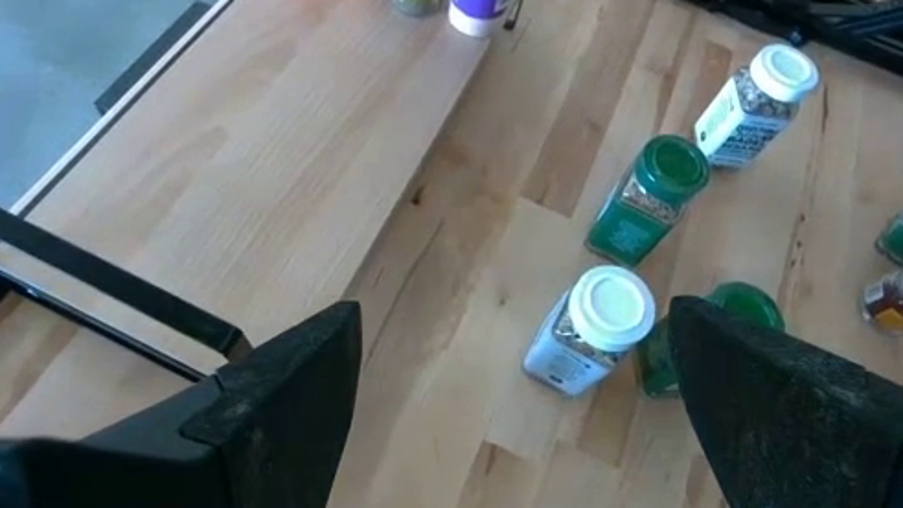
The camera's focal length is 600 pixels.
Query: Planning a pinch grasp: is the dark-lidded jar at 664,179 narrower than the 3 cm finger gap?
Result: No.
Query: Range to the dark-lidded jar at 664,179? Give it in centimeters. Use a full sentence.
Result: Measured from the camera, the dark-lidded jar at 664,179 is 36.6 cm away.
